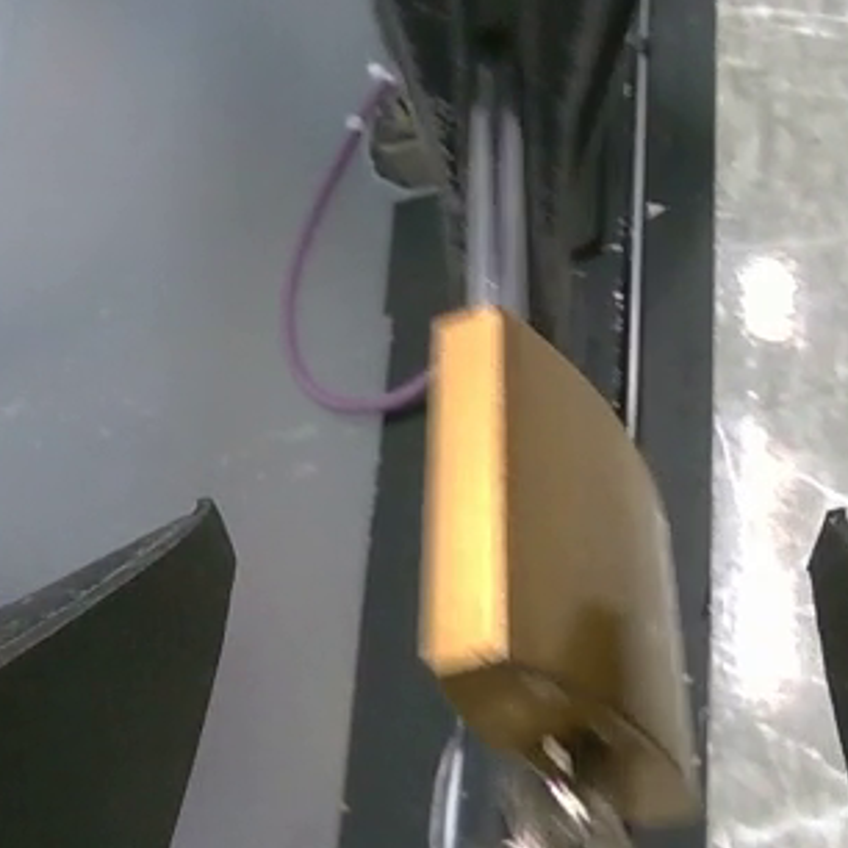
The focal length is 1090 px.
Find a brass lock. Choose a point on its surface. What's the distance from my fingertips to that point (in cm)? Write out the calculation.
Where the fingertips would meet: pixel (514, 545), depth: about 14.9 cm
Brass lock: pixel (550, 583), depth: about 11.8 cm
Forward = object depth - fingertip depth = 11.8 - 14.9 = -3.1 cm
Right of the fingertips: about 0.5 cm
Down from the fingertips: about 0.0 cm
Total distance = sqrt(forward^2 + right^2 + down^2) = sqrt((-3.1)^2 + 0.5^2 + 0.0^2) = 3.1 cm
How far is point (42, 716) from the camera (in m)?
0.097
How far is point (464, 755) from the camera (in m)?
0.441
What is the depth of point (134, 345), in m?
0.607
